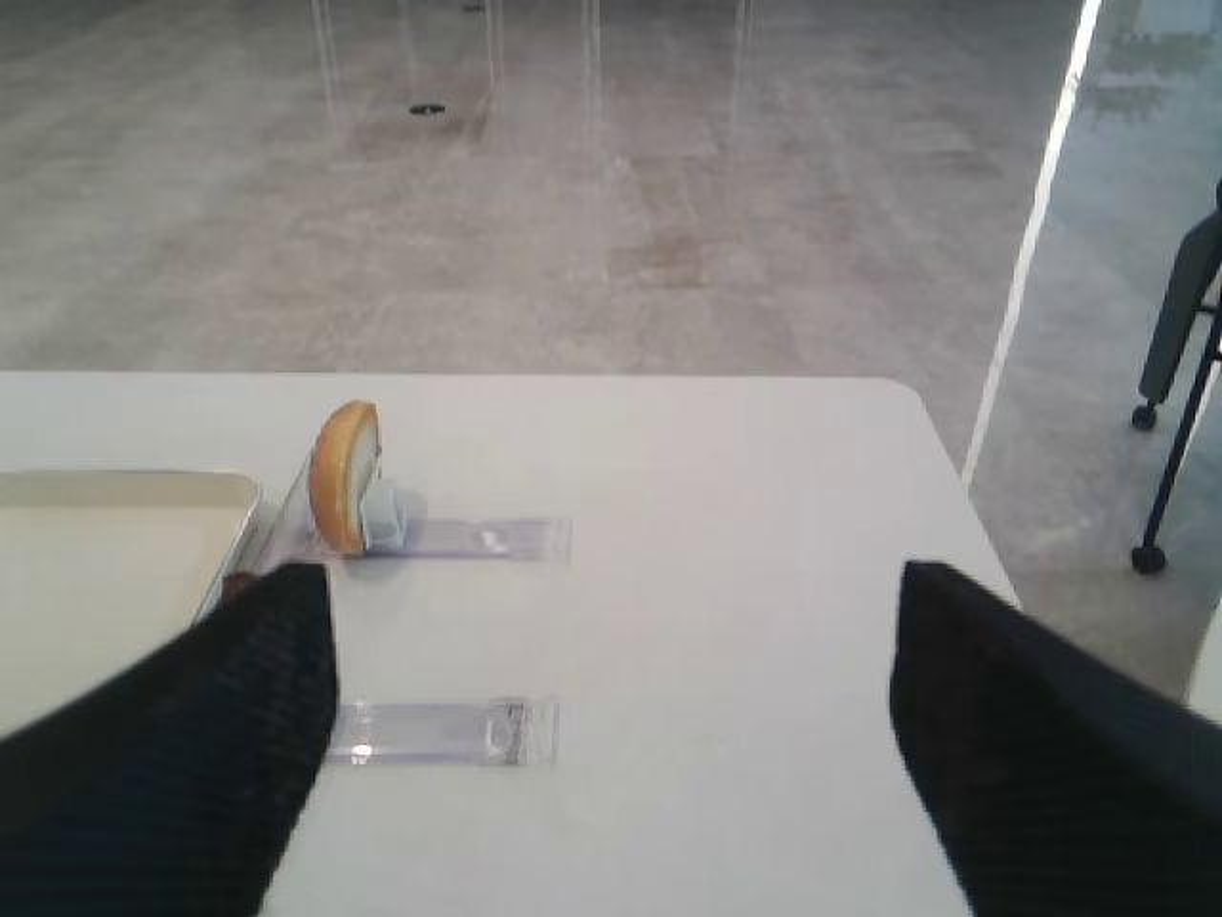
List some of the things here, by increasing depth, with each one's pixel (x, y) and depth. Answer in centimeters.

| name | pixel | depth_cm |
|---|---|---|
| clear plastic strip | [512, 730] | 48.2 |
| bread slice | [344, 457] | 53.7 |
| beige tray | [100, 570] | 58.2 |
| clear plastic strip | [293, 535] | 61.1 |

